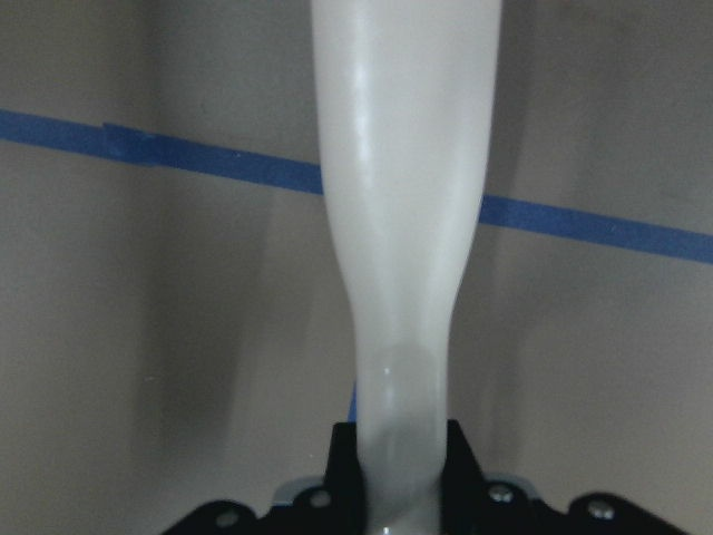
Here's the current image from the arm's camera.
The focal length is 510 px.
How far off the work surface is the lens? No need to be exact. ~17 cm.
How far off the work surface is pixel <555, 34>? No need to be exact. ~0 cm.
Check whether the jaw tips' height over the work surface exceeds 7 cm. No.
